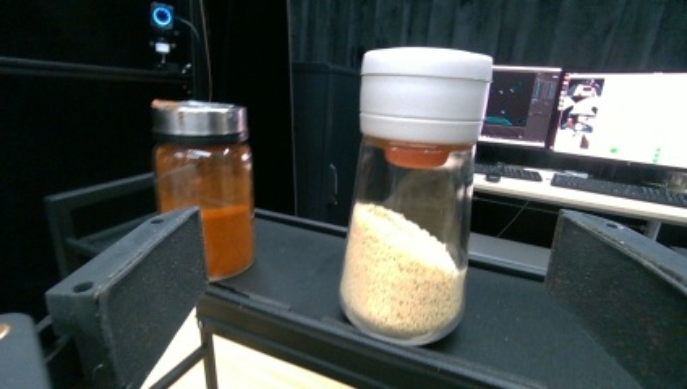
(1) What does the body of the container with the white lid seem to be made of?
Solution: It seems to be made of clear glass or clear plastic.
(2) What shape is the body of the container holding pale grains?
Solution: Tapered, wider at the bottom
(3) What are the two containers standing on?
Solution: A black shelf or rack
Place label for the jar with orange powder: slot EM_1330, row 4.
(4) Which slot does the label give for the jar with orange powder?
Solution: The label gives slot EM_1330.
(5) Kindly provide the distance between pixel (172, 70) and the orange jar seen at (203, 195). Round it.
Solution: Roughly 1.2 metres.
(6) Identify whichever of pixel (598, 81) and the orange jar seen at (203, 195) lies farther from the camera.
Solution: That's pixel (598, 81).
